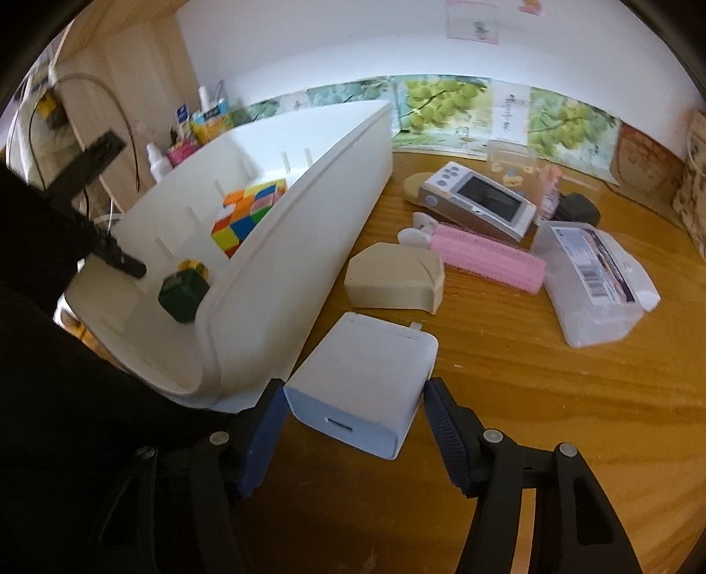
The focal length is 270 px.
| pixel <181, 192>–the white charger block at <366, 379> distance | 31.7 cm |
| distant one of the desk at <551, 397>, pixel <441, 126> | pixel <441, 126> |
| closest between the white charger block at <366, 379> and pixel <417, 128> | the white charger block at <366, 379> |
| distance camera to pixel <186, 300> | 18.2 cm |
| sensor-to-pixel <487, 370> distance | 14.0 cm |
| pixel <295, 288> range from camera | 13.3 cm |
| viewer distance to pixel <318, 151> | 29.9 cm |
